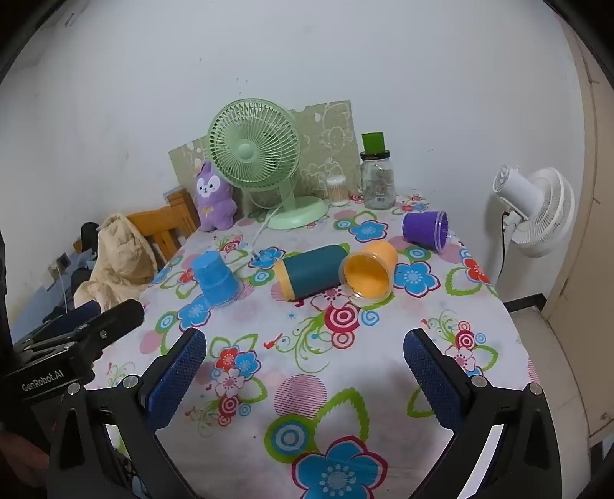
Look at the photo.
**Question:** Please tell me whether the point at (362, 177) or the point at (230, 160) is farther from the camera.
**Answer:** The point at (362, 177)

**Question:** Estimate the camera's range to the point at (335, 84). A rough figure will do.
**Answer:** 50 cm

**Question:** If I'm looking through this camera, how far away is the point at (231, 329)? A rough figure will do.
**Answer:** 34 cm

